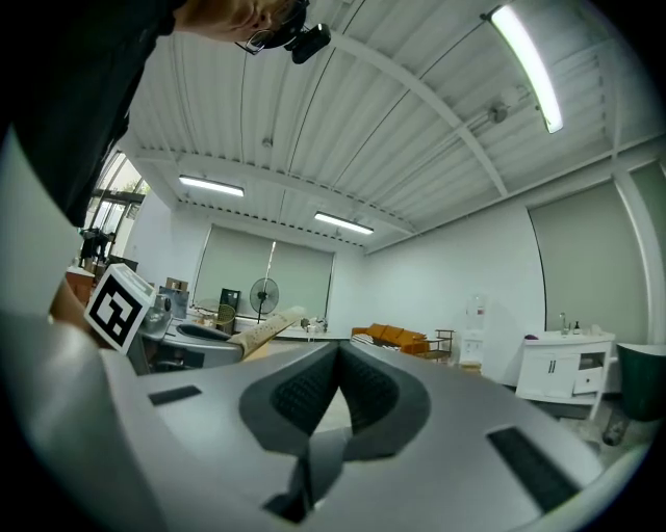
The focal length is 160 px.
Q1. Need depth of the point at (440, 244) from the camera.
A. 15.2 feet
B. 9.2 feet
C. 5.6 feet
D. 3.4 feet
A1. B. 9.2 feet

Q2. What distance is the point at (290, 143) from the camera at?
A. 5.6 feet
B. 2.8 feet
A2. A. 5.6 feet

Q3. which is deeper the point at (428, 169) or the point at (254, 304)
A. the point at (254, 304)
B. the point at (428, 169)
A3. A. the point at (254, 304)

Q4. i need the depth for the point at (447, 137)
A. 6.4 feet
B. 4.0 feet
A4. B. 4.0 feet

